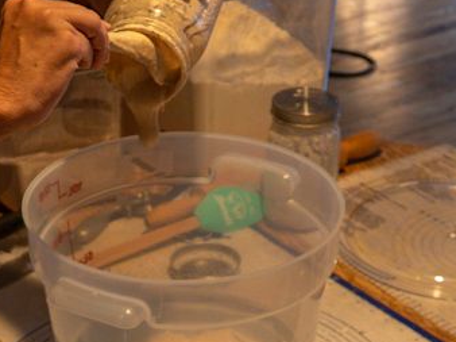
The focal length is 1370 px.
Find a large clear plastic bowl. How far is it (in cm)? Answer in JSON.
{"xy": [184, 306], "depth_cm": 117.5}
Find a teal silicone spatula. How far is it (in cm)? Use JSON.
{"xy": [203, 218], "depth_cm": 148.0}
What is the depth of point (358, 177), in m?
1.698
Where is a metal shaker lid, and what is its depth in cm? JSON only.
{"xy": [305, 106], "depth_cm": 151.6}
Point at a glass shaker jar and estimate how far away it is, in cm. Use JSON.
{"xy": [308, 125], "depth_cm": 150.7}
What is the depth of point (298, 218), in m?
1.389
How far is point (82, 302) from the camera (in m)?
1.181
